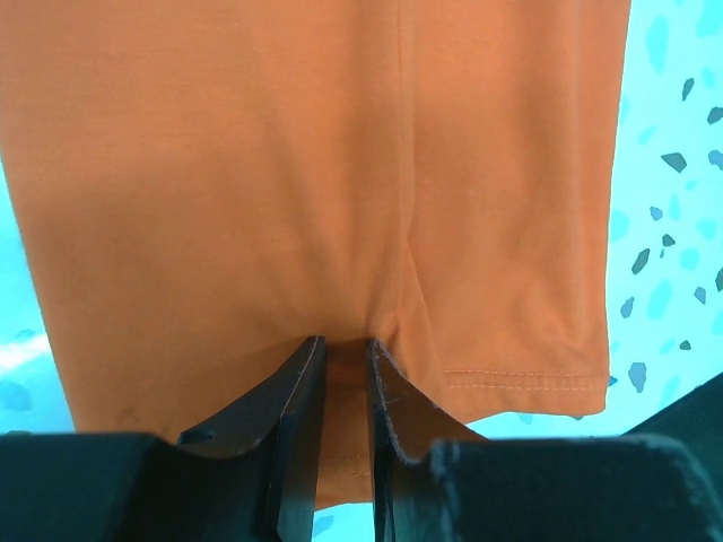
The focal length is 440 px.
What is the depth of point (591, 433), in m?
0.221
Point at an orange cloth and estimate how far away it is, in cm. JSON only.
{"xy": [244, 177], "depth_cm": 13.1}
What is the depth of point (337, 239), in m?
0.143
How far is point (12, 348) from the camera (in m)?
0.119
